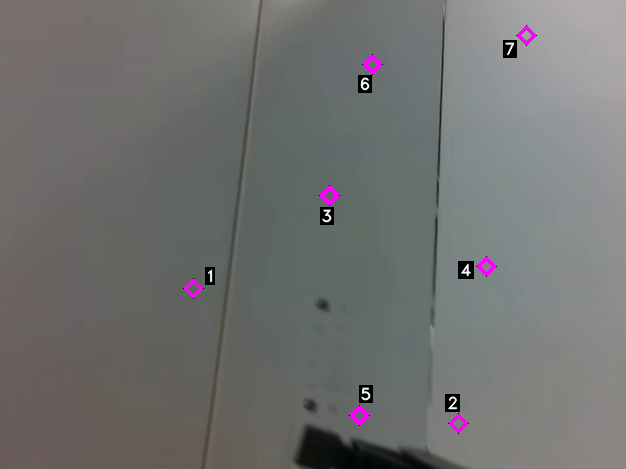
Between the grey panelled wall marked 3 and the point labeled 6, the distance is 21 centimeters.
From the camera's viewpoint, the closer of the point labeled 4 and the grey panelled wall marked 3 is the grey panelled wall marked 3.
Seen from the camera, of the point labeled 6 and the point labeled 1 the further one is the point labeled 6.
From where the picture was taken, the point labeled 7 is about 92 centimeters away.
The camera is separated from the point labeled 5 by 72 centimeters.
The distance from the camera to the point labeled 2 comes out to 83 centimeters.
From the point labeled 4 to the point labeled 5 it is 28 centimeters.
